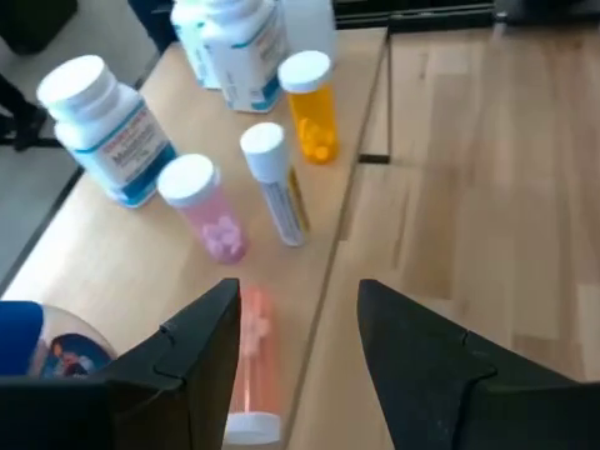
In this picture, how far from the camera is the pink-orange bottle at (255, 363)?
184 millimetres
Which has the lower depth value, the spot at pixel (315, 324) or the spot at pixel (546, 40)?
the spot at pixel (315, 324)
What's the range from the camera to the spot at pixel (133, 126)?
225 millimetres
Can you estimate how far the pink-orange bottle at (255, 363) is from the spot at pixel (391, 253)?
216 millimetres
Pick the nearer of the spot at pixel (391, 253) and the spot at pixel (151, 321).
the spot at pixel (151, 321)
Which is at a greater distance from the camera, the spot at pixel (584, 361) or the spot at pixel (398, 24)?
the spot at pixel (398, 24)
